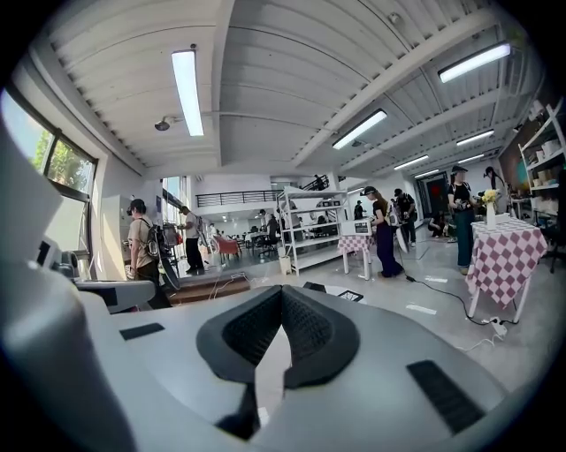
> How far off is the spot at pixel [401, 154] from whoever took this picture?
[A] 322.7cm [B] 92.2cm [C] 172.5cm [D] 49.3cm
A
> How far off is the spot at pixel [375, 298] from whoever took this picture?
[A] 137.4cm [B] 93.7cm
A
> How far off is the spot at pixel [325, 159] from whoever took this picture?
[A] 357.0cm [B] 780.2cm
A
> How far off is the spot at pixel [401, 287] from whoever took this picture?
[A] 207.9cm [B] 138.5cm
B
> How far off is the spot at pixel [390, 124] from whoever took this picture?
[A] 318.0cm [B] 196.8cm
B
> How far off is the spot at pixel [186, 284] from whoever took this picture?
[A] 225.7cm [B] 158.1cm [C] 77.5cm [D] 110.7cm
A
